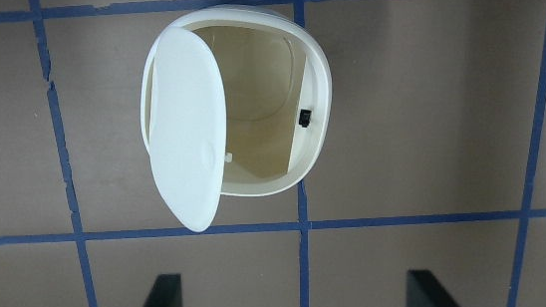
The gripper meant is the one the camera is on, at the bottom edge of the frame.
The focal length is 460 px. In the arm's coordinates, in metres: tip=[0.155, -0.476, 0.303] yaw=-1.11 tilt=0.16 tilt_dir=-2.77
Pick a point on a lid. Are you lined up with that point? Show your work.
Lid: pixel (188, 123)
Where the gripper would land: (275, 105)
Error right in the picture ≈ -0.053 m
Error up in the picture ≈ 0.032 m (measured in the arm's xy plane; from this camera angle, the point appears below the landing spot)
Picture right, in the arm's axes = (cos(yaw), sin(yaw)) = (cos(-1.11), sin(-1.11)) = (0.445, -0.896)
Picture up, in the arm's axes = (-sin(yaw), cos(yaw)) = (0.896, 0.445)
Move = error right * picture right + error up * picture up = -0.053 * (0.445, -0.896) + 0.032 * (0.896, 0.445) = (0.005, 0.062) m
Target = tip + move = (0.155, -0.476) + (0.005, 0.062) = (0.160, -0.414) m
Length of the move = sqrt(0.005^2 + 0.062^2) = 0.062 m
Lined up (within 0.02 m)? 0.062 >= 0.02, so no
